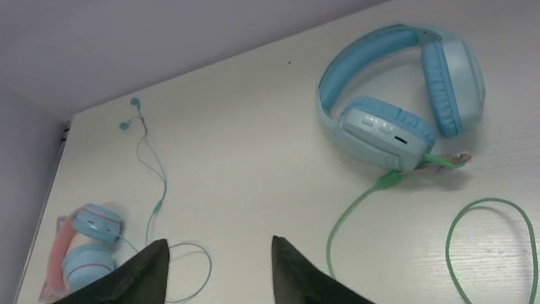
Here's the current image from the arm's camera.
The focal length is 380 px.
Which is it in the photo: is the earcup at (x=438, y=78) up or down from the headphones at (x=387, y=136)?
Up

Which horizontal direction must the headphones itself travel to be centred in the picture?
Left

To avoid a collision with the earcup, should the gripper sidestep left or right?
Left

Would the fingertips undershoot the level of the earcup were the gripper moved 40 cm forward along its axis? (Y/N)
N

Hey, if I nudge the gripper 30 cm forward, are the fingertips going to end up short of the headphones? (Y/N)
N

